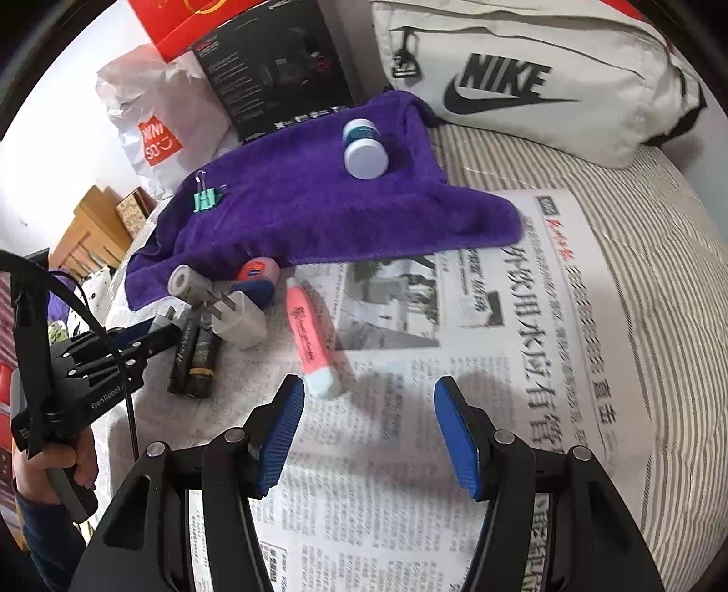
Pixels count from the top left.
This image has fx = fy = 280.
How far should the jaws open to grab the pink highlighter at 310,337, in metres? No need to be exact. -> 0.02
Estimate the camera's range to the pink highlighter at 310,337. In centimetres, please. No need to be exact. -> 15
